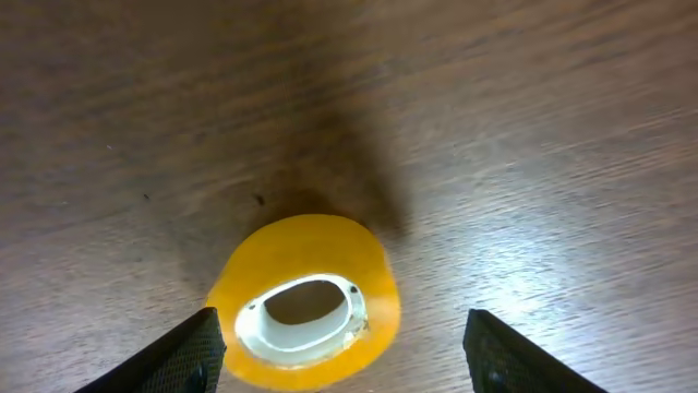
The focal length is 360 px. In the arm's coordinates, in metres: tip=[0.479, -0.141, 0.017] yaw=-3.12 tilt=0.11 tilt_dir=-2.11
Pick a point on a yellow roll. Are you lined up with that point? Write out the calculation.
Yellow roll: at (305, 302)
Going straight down, the gripper lands at: (343, 304)
Offset right in the image ≈ -0.012 m
Offset up in the image ≈ -0.011 m
Image right, in the arm's axes = (cos(yaw), sin(yaw)) = (cos(-3.12), sin(-3.12)) = (-1.000, -0.022)
Image up, in the arm's axes = (-sin(yaw), cos(yaw)) = (0.022, -1.000)
Move = offset right * image right + offset up * image up = -0.012 * (-1.000, -0.022) + (-0.011) * (0.022, -1.000) = (0.012, 0.011) m
New position = tip + move = (0.479, -0.141) + (0.012, 0.011) = (0.491, -0.130) m
Distance to move = sqrt(0.012^2 + 0.011^2) = 0.016 m
Lined up (within 0.02 m)? 0.016 < 0.02, so yes
